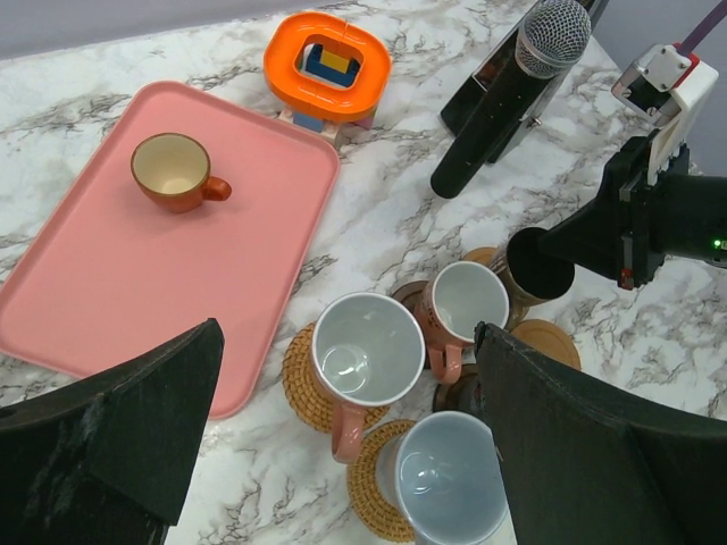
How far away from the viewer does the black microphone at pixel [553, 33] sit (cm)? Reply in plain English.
Seen from the camera, the black microphone at pixel [553, 33] lies at a depth of 31.6 cm.
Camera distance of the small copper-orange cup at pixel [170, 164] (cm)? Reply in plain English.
The small copper-orange cup at pixel [170, 164] has a depth from the camera of 38.7 cm.
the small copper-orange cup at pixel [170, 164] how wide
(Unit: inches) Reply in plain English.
The small copper-orange cup at pixel [170, 164] measures 2.5 in across.
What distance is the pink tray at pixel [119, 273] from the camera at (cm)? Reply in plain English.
The depth of the pink tray at pixel [119, 273] is 39.4 cm.
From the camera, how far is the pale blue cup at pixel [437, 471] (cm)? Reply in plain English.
The estimated depth of the pale blue cup at pixel [437, 471] from the camera is 36.2 cm.
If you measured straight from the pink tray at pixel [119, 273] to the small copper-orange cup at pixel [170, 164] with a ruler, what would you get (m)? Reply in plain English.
The distance of the pink tray at pixel [119, 273] from the small copper-orange cup at pixel [170, 164] is about 0.107 m.
